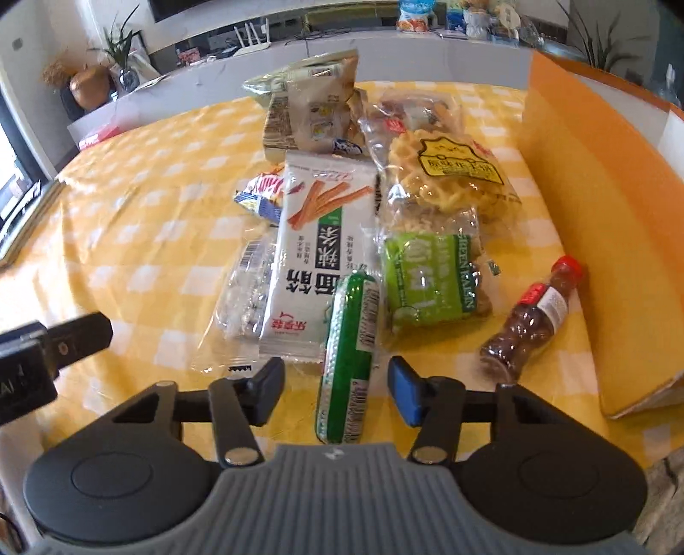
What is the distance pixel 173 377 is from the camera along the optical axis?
0.173 meters

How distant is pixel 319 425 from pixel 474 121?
35.6 centimetres

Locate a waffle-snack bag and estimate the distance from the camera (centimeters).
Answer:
(449, 171), 17.1 centimeters

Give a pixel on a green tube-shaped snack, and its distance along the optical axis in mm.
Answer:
(349, 342), 136 mm

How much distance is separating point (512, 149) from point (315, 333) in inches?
10.82

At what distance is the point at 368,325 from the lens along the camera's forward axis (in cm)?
13.9

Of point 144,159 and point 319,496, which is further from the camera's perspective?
point 144,159

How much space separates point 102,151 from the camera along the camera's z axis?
0.471m

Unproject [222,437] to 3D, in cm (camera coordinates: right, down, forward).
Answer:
(-2.5, 3.3, 6.1)

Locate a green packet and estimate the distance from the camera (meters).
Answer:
(428, 273), 0.153 meters

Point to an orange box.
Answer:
(599, 192)

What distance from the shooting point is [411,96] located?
23.4cm

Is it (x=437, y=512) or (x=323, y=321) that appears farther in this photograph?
(x=323, y=321)

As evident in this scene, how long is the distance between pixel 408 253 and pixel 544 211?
156 mm

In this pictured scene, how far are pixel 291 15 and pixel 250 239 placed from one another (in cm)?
171.8

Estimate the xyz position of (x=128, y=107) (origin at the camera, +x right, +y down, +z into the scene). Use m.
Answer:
(-1.313, -1.132, 1.458)

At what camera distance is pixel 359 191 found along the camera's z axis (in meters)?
0.192

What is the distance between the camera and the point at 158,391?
0.257 ft

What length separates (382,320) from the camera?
6.08 inches

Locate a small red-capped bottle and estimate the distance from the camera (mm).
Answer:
[535, 316], 137 mm

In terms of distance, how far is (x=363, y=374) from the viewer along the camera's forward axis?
13.5 centimetres

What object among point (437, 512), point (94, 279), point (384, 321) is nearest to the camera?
point (437, 512)
